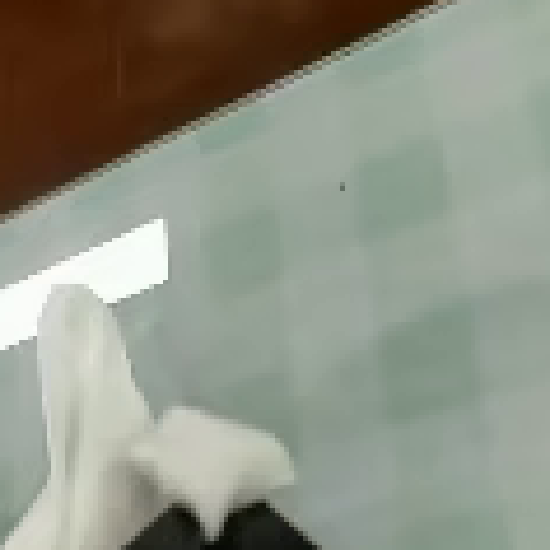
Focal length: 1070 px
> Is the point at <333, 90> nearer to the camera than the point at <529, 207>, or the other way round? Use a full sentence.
Comparing the point at <529, 207> and the point at <333, 90>, the smaller distance from the camera belongs to the point at <529, 207>.
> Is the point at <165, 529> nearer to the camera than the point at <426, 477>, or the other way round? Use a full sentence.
Comparing the point at <426, 477> and the point at <165, 529>, the smaller distance from the camera belongs to the point at <165, 529>.
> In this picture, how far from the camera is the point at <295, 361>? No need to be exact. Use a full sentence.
The camera is separated from the point at <295, 361> by 45 centimeters.
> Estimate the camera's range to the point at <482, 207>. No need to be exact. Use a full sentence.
As far as I can tell, the point at <482, 207> is 43 centimeters from the camera.
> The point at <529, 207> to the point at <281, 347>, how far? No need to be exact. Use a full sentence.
Measured point to point, the point at <529, 207> and the point at <281, 347> are 12 centimeters apart.
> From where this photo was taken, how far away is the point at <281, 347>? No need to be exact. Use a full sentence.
The distance from the camera to the point at <281, 347> is 46 centimeters.
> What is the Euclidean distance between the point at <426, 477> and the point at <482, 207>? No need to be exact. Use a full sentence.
The distance from the point at <426, 477> to the point at <482, 207> is 11 centimeters.
